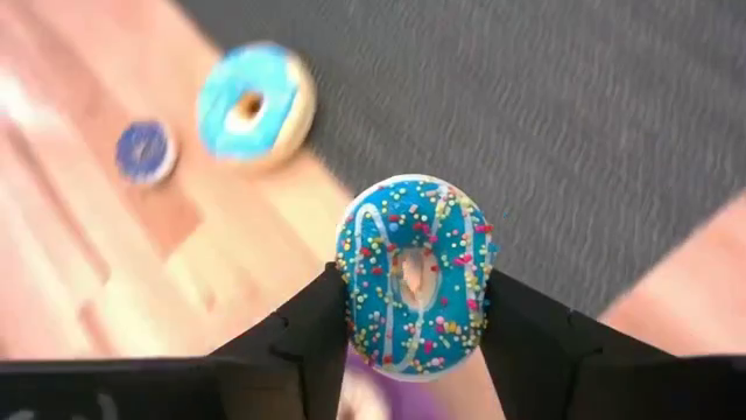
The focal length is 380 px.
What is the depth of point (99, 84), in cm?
32.2
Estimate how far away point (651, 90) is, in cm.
20.8
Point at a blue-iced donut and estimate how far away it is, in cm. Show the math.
Location: (413, 219)
Edge pixels: (416, 175), (416, 379)
Size in pixels = 379 − 175 = 204 px
Physical size ≈ 5.0 cm
Distance from the camera = focal length × physical size ÷ size in pixels = 380 × 5.0 ÷ 204 = 9.3 cm
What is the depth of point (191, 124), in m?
0.289
